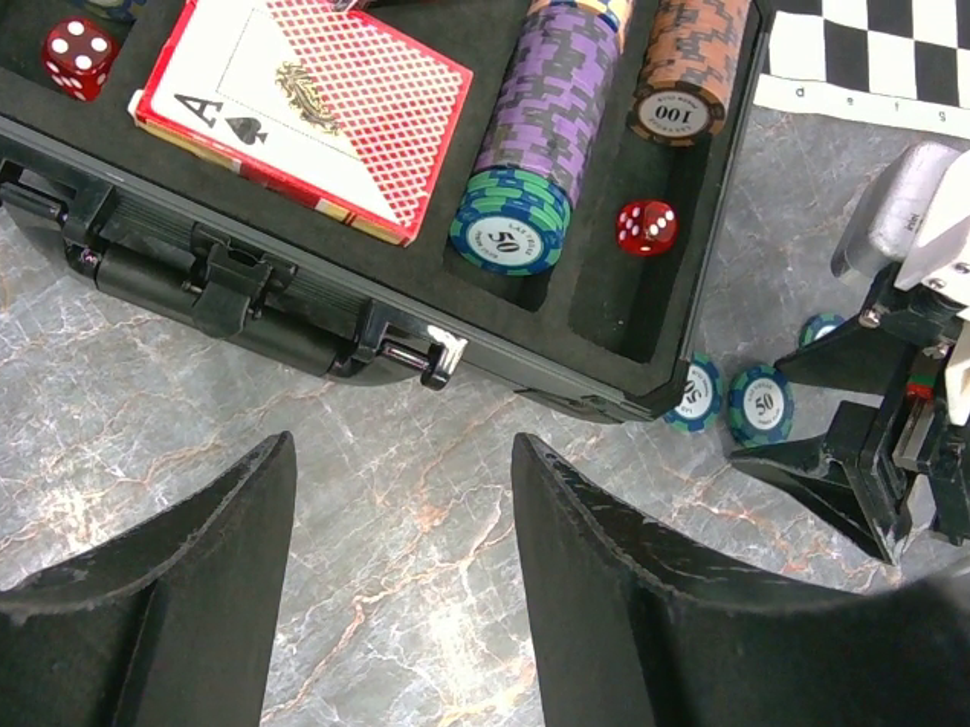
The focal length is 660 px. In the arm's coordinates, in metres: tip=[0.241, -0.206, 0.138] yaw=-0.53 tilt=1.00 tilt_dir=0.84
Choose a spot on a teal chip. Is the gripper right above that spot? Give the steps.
Teal chip: pixel (759, 388)
Where the gripper would land: (312, 441)
Gap right in the image: about 0.226 m
Gap up in the image: about 0.025 m
Image right, in the arm's axes = (cos(yaw), sin(yaw)) = (cos(-0.53), sin(-0.53)) = (0.863, -0.506)
Image up, in the arm's axes = (-sin(yaw), cos(yaw)) = (0.506, 0.863)
Move = gap right * image right + gap up * image up = 0.226 * (0.863, -0.506) + 0.025 * (0.506, 0.863) = (0.208, -0.093) m
Goal = tip + move = (0.241, -0.206) + (0.208, -0.093) = (0.449, -0.299) m
Distance to move = sqrt(0.208^2 + (-0.093)^2) = 0.228 m
Lined up (within 0.02 m)? 0.228 >= 0.02, so no
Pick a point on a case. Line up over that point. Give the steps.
Case: pixel (197, 245)
Where the gripper would land: (312, 441)
Gap right in the image: about -0.046 m
Gap up in the image: about 0.063 m
Image right, in the arm's axes = (cos(yaw), sin(yaw)) = (cos(-0.53), sin(-0.53)) = (0.863, -0.506)
Image up, in the arm's axes = (-sin(yaw), cos(yaw)) = (0.506, 0.863)
Move = gap right * image right + gap up * image up = -0.046 * (0.863, -0.506) + 0.063 * (0.506, 0.863) = (-0.008, 0.078) m
Goal = tip + move = (0.241, -0.206) + (-0.008, 0.078) = (0.233, -0.128) m
Distance to move = sqrt((-0.008)^2 + 0.078^2) = 0.078 m
Lined up before the move (within 0.02 m)? 0.078 >= 0.02, so no
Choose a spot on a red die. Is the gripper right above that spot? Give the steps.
Red die: pixel (80, 49)
Where the gripper would land: (312, 441)
Gap right in the image: about -0.082 m
Gap up in the image: about 0.119 m
Image right, in the arm's axes = (cos(yaw), sin(yaw)) = (cos(-0.53), sin(-0.53)) = (0.863, -0.506)
Image up, in the arm's axes = (-sin(yaw), cos(yaw)) = (0.506, 0.863)
Move = gap right * image right + gap up * image up = -0.082 * (0.863, -0.506) + 0.119 * (0.506, 0.863) = (-0.011, 0.144) m
Goal = tip + move = (0.241, -0.206) + (-0.011, 0.144) = (0.230, -0.062) m
Distance to move = sqrt((-0.011)^2 + 0.144^2) = 0.144 m
Lined up (within 0.02 m)? 0.144 >= 0.02, so no
